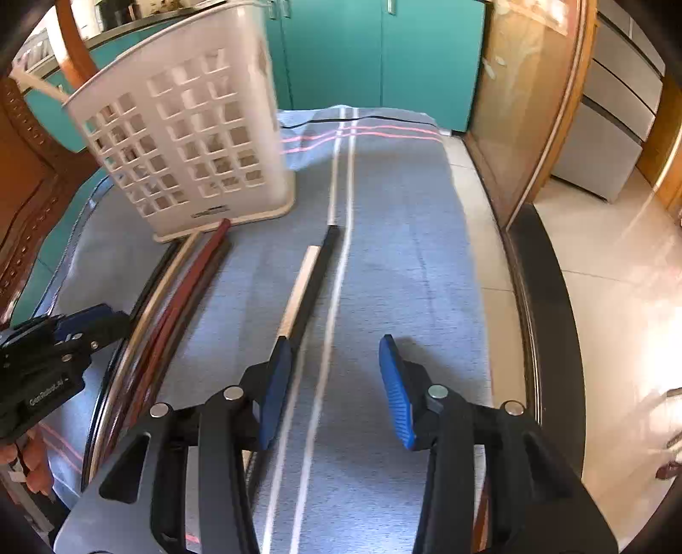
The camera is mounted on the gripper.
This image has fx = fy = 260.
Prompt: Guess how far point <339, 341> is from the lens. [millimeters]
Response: Point <339, 341> has a depth from the camera of 133 millimeters.

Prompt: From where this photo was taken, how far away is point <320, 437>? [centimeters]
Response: Seen from the camera, point <320, 437> lies at a depth of 10.7 centimeters.

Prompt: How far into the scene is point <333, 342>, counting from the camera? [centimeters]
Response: From where the picture was taken, point <333, 342> is about 13.3 centimeters away.

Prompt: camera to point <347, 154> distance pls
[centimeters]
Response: The z-distance from the camera to point <347, 154> is 20.8 centimeters.

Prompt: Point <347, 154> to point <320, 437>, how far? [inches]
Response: The distance separating point <347, 154> and point <320, 437> is roughly 8.2 inches.

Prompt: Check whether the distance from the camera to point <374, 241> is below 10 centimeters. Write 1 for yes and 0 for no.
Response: 0

